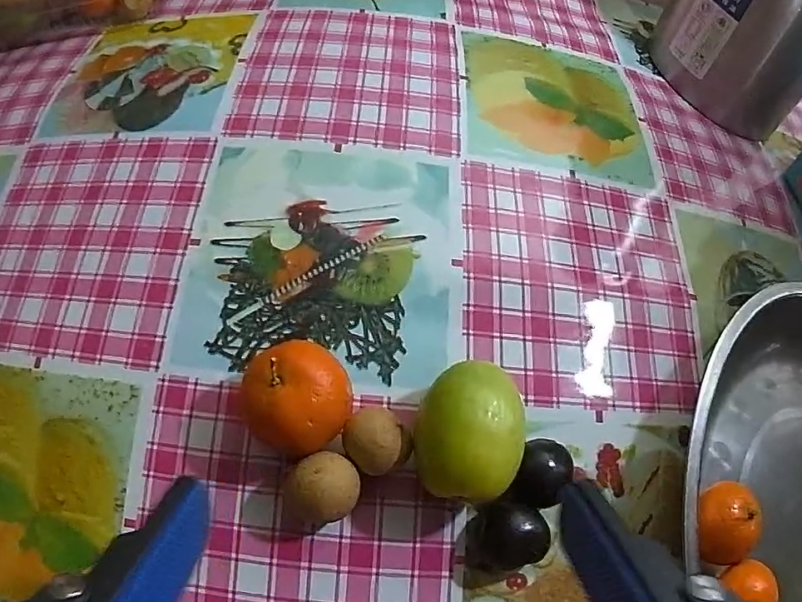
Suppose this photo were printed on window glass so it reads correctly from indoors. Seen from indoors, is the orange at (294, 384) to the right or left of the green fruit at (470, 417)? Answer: left
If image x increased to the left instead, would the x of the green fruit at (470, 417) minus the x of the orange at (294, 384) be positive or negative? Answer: negative
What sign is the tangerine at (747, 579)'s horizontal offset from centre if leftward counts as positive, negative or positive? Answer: negative
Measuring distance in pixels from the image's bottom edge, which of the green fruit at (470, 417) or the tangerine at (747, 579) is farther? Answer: the green fruit
